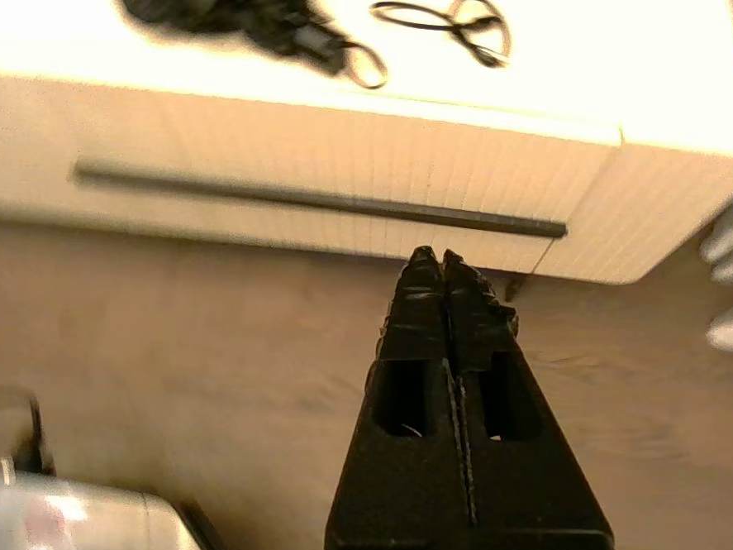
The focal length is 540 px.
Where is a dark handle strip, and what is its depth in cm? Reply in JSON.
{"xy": [92, 172], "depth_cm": 62.4}
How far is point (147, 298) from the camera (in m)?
0.885
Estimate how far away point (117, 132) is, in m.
0.560
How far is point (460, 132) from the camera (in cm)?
50.9
